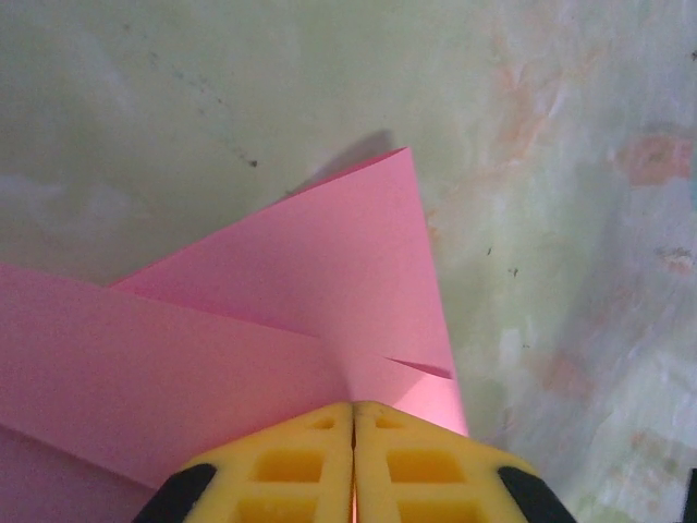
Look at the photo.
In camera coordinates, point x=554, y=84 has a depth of 12.8 centimetres.
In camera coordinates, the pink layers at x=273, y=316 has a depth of 7.6 centimetres.
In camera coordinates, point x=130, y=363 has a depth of 6.1 centimetres.
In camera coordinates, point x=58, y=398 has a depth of 5.6 centimetres.
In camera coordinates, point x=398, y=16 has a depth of 8.6 centimetres.
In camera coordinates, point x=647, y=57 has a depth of 17.0 centimetres.
